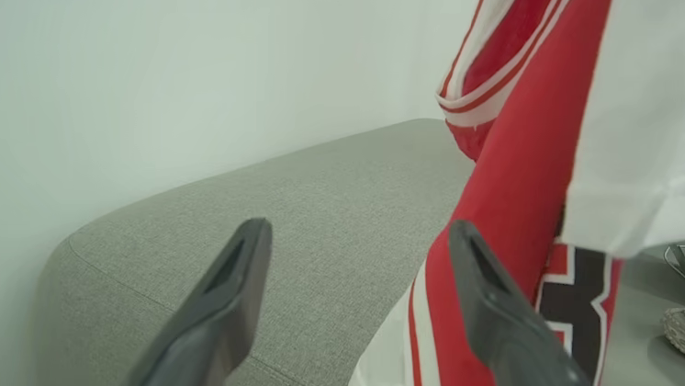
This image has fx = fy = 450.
- Compute the depth of the spot at (x=277, y=280) in camera coordinates. In m, please. A rough figure will do.
= 0.43
- How much further from the camera does the spot at (x=269, y=86) appear to be than the spot at (x=148, y=99) (m)? A rough figure will do.
= 0.18
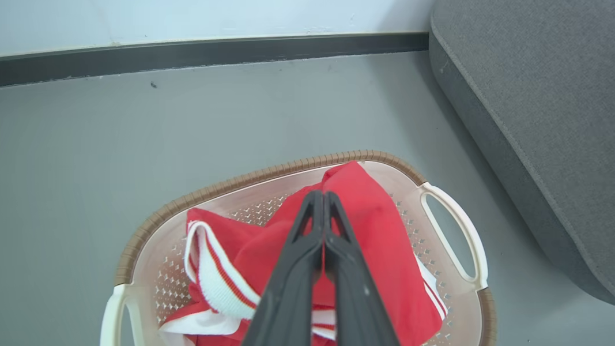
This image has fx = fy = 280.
- Compute the depth of the spot at (x=481, y=71) in camera coordinates. In m, please. A rough figure will do.
= 0.42
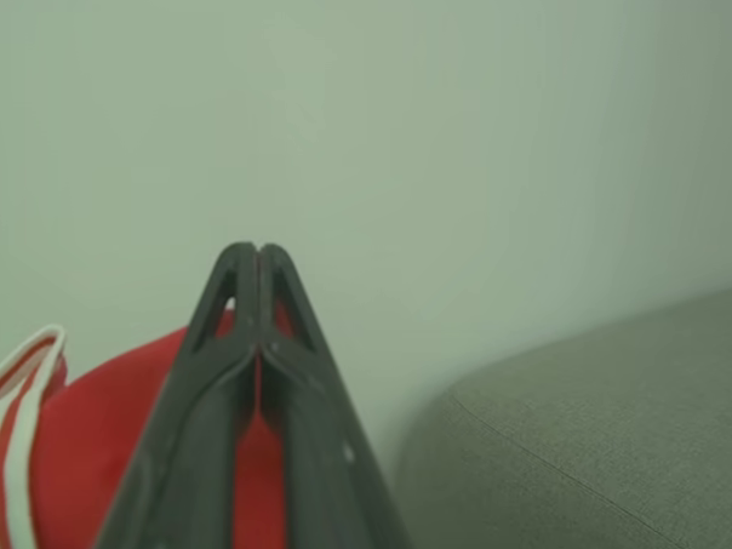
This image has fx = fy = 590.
- Compute the depth of the spot at (x=141, y=181) in camera coordinates. In m, please. A rough figure will do.
= 0.49
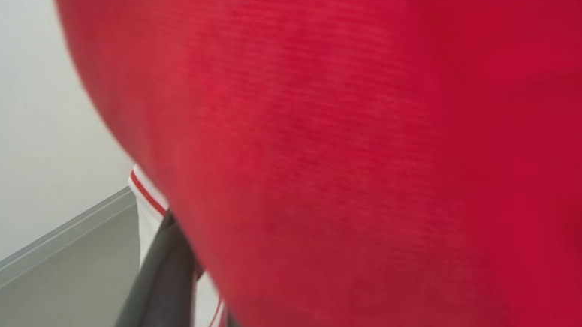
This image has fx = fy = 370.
- Compute the depth of the spot at (x=36, y=79) in camera coordinates. In m, please. A rough figure will do.
= 0.55
